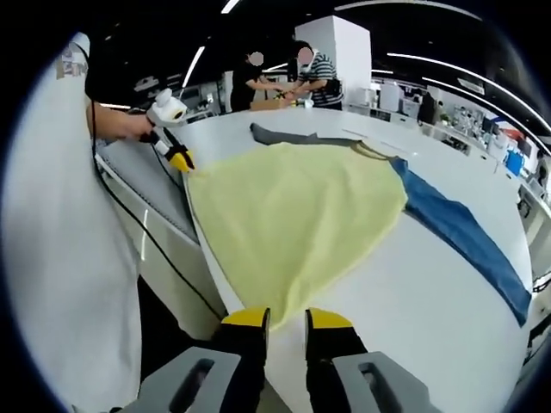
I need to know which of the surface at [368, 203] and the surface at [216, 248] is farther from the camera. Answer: the surface at [368, 203]
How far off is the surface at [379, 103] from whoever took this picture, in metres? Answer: 1.880 m
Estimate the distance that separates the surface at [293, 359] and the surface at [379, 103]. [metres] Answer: 2.849 m
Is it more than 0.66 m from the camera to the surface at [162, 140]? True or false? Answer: false
